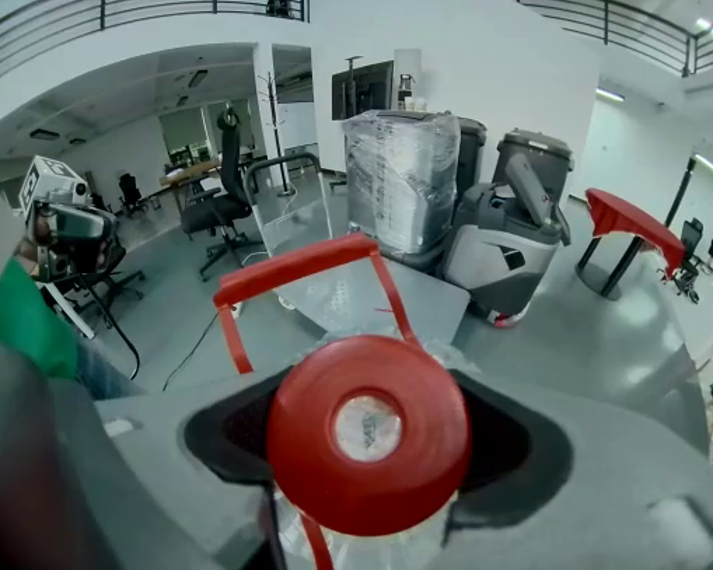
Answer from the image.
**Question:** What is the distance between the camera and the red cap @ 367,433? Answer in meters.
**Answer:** 0.084 meters

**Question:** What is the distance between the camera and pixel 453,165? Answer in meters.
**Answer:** 1.102 meters

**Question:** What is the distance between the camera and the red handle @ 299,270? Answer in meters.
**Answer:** 0.129 meters

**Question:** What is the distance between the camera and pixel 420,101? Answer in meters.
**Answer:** 0.953 meters

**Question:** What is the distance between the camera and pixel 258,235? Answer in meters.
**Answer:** 2.082 meters

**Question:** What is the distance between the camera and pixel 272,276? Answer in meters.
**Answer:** 0.126 meters

